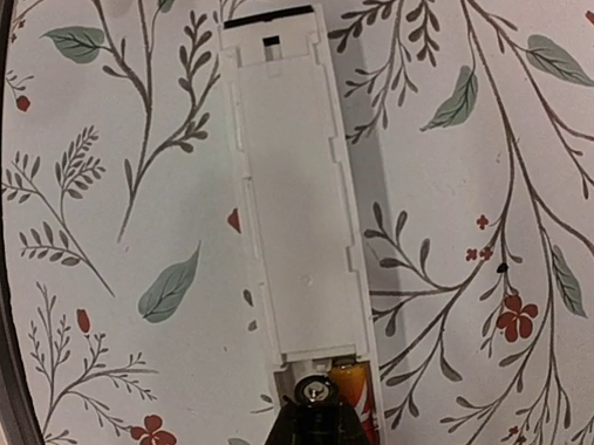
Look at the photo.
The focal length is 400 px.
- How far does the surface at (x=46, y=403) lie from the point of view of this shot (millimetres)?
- Depth: 129 millimetres.
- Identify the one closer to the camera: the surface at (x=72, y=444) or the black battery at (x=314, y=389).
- That would be the black battery at (x=314, y=389).
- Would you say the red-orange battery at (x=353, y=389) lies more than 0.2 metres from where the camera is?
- nope
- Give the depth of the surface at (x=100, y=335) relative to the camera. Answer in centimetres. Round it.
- 13 centimetres.
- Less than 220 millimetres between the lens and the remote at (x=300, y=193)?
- yep
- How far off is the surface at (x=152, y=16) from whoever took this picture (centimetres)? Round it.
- Somewhere near 12 centimetres.
